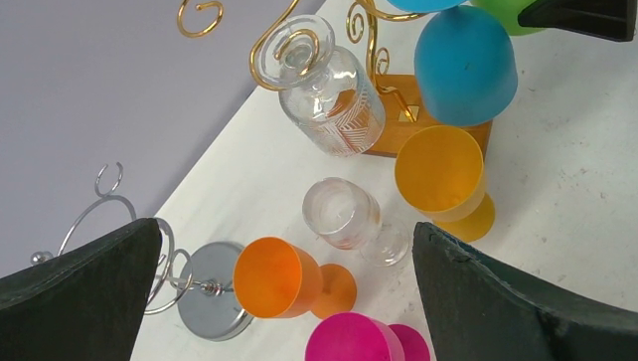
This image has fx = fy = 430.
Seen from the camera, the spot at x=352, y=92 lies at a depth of 31 centimetres.
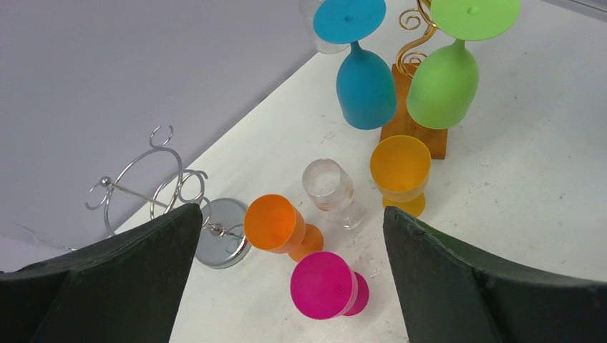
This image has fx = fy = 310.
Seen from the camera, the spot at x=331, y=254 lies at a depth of 40 centimetres.
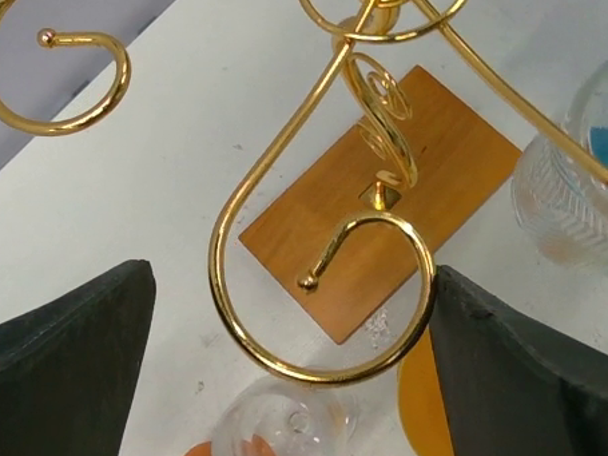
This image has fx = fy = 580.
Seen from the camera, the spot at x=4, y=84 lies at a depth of 49 centimetres.
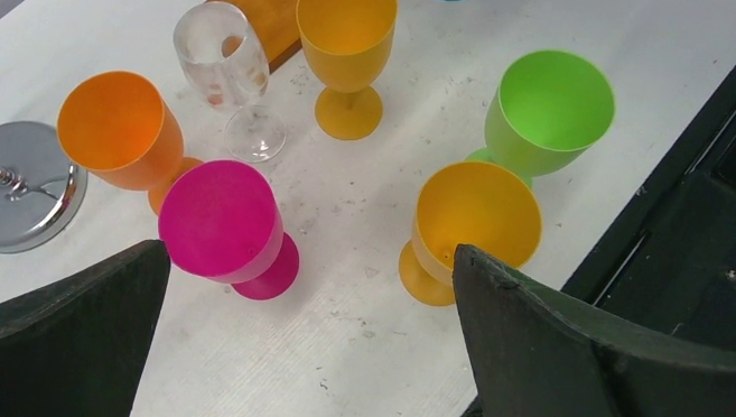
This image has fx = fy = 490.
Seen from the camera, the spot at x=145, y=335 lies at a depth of 13 centimetres.
